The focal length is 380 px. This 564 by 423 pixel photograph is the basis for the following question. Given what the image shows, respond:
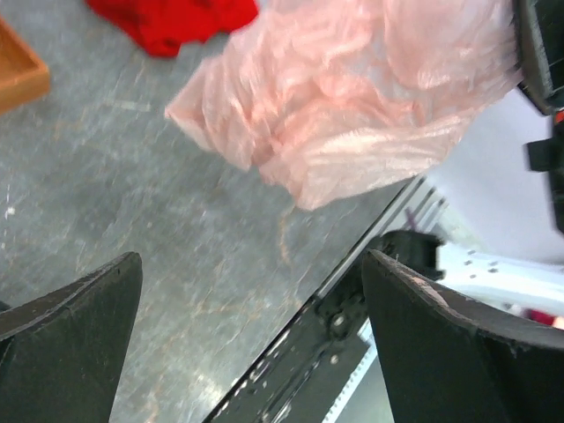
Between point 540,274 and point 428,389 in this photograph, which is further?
point 540,274

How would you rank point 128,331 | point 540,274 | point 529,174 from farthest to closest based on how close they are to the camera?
1. point 529,174
2. point 540,274
3. point 128,331

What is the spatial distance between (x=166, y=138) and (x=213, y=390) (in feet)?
1.149

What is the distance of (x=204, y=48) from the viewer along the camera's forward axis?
658mm

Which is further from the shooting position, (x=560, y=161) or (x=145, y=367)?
(x=145, y=367)

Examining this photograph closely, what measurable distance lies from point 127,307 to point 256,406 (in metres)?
0.398

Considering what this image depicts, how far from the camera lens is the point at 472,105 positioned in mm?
237

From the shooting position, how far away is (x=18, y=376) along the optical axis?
0.067 metres

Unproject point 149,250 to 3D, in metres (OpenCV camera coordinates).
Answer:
(-0.171, 0.050, 0.477)

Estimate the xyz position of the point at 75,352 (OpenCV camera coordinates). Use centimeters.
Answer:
(-5.1, 3.5, 9.0)

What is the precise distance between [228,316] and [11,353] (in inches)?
17.47

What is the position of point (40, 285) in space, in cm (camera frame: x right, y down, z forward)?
(-26.9, 8.2, 40.3)

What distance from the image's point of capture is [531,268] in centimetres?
49.0

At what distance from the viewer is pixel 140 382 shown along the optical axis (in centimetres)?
41.5

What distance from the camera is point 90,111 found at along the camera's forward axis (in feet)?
1.674

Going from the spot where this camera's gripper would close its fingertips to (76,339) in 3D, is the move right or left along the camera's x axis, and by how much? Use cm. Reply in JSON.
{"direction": "left", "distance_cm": 3.8}

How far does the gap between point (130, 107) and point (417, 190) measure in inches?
21.92

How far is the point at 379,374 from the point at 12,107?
623 millimetres

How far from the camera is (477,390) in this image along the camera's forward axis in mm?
75

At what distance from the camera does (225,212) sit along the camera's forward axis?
551 millimetres

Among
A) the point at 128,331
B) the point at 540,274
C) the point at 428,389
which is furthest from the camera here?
the point at 540,274

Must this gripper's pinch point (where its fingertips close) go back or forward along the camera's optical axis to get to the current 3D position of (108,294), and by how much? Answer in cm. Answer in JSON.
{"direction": "back", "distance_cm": 3.8}

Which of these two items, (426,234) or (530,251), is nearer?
(426,234)

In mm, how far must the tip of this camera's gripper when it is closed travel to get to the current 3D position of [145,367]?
349

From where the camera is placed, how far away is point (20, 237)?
0.411 metres

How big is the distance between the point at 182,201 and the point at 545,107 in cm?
41.9

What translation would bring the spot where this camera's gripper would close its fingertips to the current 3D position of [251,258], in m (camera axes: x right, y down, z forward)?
(-0.032, 0.048, 0.396)
